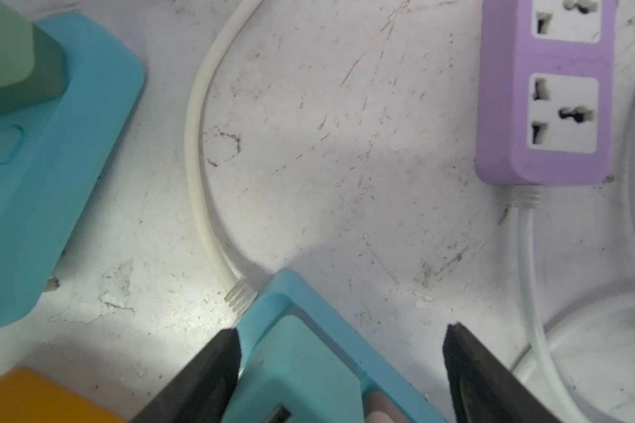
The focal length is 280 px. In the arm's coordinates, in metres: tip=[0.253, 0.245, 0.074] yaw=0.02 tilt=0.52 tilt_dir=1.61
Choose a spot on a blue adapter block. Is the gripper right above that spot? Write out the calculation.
Blue adapter block: pixel (32, 155)
Spot straight below the gripper: (338, 286)
Gap right in the image ≈ -0.124 m
Gap up in the image ≈ 0.062 m
Image right, in the arm's axes = (cos(yaw), sin(yaw)) = (cos(0.02), sin(0.02)) = (1.000, 0.020)
Image up, in the arm's axes = (-sin(yaw), cos(yaw)) = (-0.020, 1.000)
Move = gap right * image right + gap up * image up = -0.124 * (1.000, 0.020) + 0.062 * (-0.020, 1.000) = (-0.125, 0.060) m
New position = tip + move = (0.253, 0.245) + (-0.125, 0.060) = (0.128, 0.305) m
Length of the move = sqrt((-0.125)^2 + 0.060^2) = 0.139 m
Lined up (within 0.02 m)? 0.139 >= 0.02, so no
